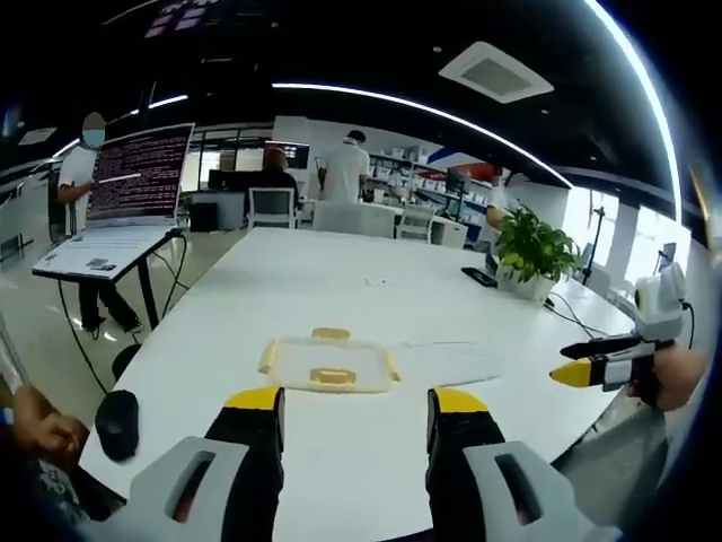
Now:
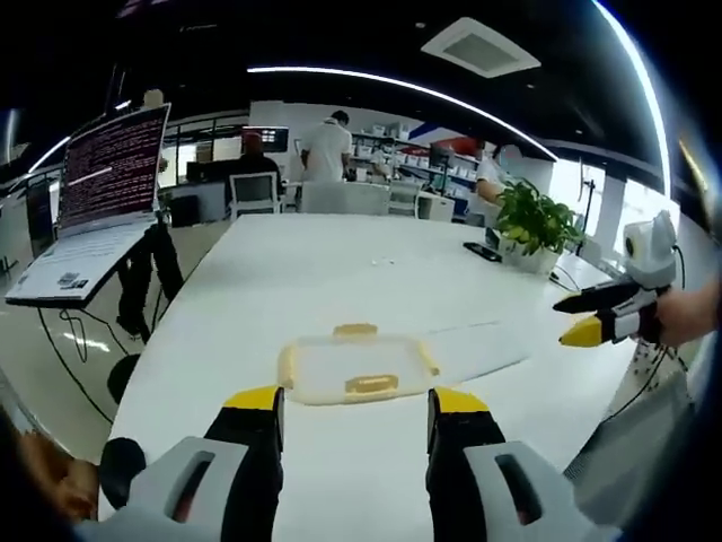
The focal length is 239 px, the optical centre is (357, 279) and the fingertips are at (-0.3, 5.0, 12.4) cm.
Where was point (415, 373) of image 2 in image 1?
[378, 375]
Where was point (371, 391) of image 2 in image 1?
[331, 382]
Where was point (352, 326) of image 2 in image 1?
[328, 330]
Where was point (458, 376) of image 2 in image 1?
[419, 384]
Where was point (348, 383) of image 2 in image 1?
[312, 371]
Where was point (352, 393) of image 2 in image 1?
[315, 382]
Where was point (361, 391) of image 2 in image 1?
[323, 381]
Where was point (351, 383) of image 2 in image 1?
[315, 372]
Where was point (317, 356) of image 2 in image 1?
[295, 351]
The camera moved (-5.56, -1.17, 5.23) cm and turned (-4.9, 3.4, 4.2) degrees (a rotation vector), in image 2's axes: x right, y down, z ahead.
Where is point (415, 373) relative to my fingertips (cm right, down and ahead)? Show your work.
In image 1: (378, 375)
Lens distortion: small
With the camera's turn undone = (378, 375) rotated by (4.9, -3.4, -4.2) degrees = (369, 350)
Parallax in x = 369 - 415 = -46 px
Pixels from centre = 369 - 357 = 12 px
Depth = (focal length * move right - pixels from centre * move ahead) / parallax = (239 * (-5.56) - 12 * 5.23) / (-46) = (-1328.84 - 62.76) / (-46) = -1391.6 / (-46) = 30.3 cm
Right of the camera ~ 8.0 cm
Down from the camera ~ 12.7 cm
From the fingertips = (right, down, depth) - fingertips = (8.0, 12.7, 30.3) - (-0.3, 5.0, 12.4) = (8.3, 7.7, 17.9) cm
If I closed now, would that point be between the fingertips? no
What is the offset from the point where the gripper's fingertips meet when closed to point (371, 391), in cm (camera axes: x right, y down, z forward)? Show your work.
In image 1: (331, 382)
Lens distortion: small
With the camera's turn undone = (331, 382) rotated by (4.9, -3.4, -4.2) degrees = (324, 361)
Parallax in x = 324 - 371 = -47 px
Pixels from centre = 324 - 357 = -33 px
Depth = (focal length * move right - pixels from centre * move ahead) / parallax = (239 * (-5.56) - (-33) * 5.23) / (-47) = (-1328.84 - (-172.59)) / (-47) = -1156.25 / (-47) = 24.6 cm
Right of the camera ~ 1.6 cm
Down from the camera ~ 12.4 cm
From the fingertips = (right, down, depth) - fingertips = (1.6, 12.4, 24.6) - (-0.3, 5.0, 12.4) = (1.9, 7.4, 12.2) cm
If I closed now, would that point be between the fingertips? no
